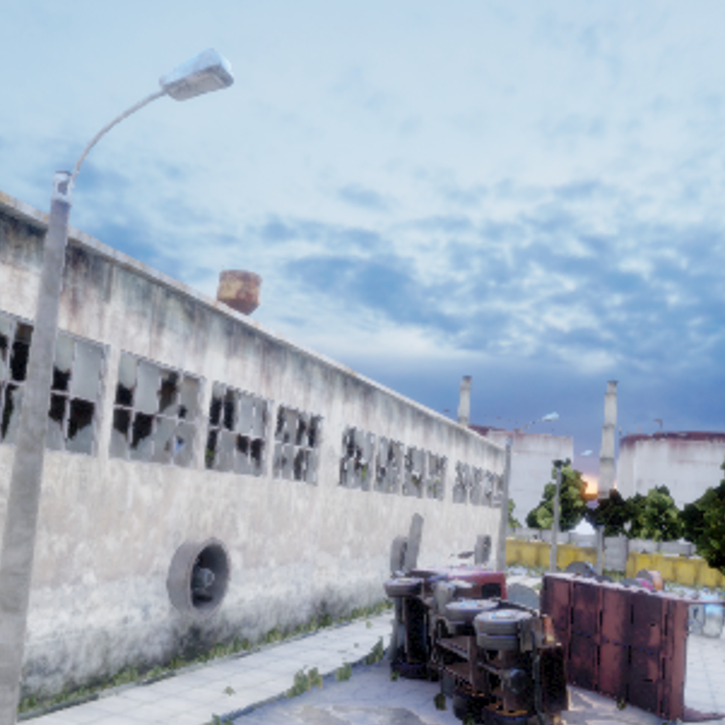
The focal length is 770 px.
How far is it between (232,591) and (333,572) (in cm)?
783

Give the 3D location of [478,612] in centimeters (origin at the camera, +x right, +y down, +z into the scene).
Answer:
(271, 599, 1772)

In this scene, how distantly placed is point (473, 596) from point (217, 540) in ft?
23.4

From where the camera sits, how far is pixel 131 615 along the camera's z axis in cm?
1854

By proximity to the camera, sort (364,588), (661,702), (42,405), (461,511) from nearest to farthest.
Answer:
(42,405), (661,702), (364,588), (461,511)

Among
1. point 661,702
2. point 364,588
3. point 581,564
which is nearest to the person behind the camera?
point 661,702

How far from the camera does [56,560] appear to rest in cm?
1624

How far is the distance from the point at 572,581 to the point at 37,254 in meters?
17.6

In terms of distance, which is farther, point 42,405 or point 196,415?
point 196,415

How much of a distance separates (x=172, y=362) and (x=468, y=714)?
11.3 metres

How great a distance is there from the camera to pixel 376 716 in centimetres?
1723

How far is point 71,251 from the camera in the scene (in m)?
16.9

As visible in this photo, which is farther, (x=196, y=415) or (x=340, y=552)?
(x=340, y=552)

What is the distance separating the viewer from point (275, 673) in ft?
67.4

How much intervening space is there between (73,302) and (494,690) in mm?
13191

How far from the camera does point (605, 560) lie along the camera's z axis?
7839 centimetres

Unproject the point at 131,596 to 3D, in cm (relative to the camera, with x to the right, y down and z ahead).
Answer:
(-579, 593, 1856)

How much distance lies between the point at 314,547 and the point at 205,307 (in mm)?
11338

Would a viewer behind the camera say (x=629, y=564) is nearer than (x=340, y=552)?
No

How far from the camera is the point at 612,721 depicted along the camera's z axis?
18.9 meters

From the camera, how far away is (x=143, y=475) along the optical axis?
62.5ft

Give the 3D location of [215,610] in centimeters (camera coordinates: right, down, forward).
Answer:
(-413, 706, 2086)

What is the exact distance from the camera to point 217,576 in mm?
21596
